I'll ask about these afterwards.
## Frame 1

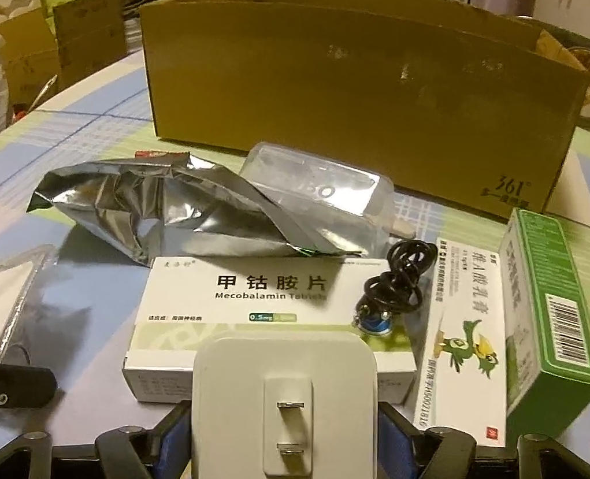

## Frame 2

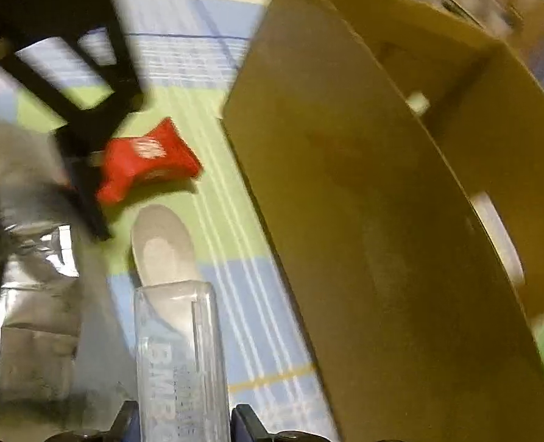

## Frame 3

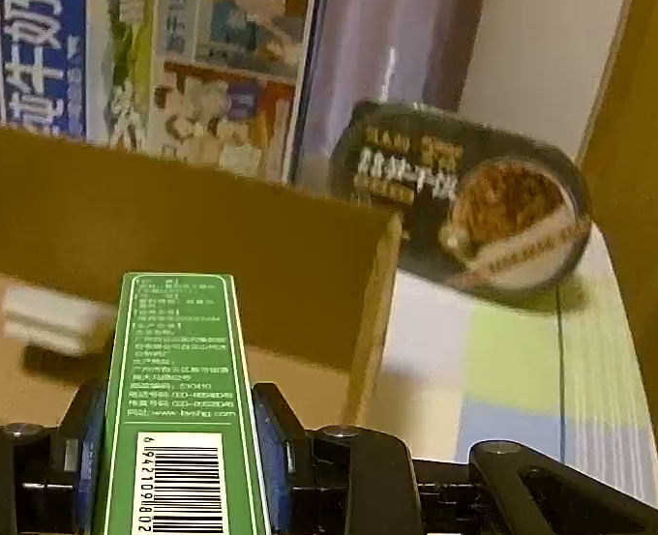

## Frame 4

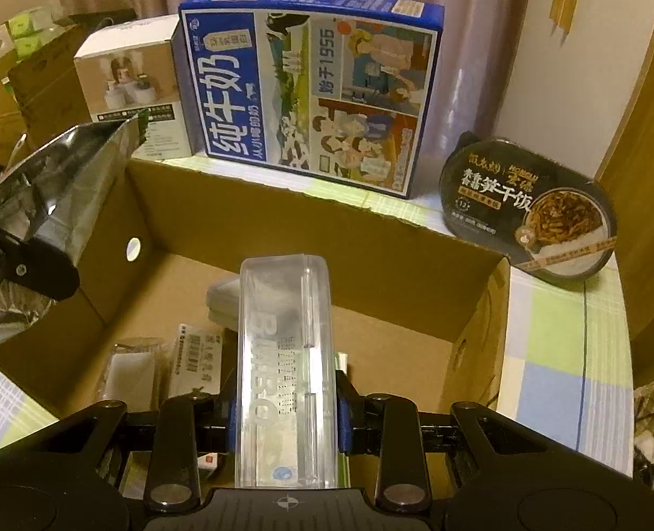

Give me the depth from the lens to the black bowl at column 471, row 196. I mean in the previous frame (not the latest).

Approximately 54.4 centimetres.

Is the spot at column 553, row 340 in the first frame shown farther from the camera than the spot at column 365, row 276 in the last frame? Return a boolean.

False

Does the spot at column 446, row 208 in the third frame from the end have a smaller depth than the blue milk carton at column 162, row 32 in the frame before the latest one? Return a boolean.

True

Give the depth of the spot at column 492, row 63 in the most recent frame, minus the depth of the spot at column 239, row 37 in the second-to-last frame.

54.6 centimetres.

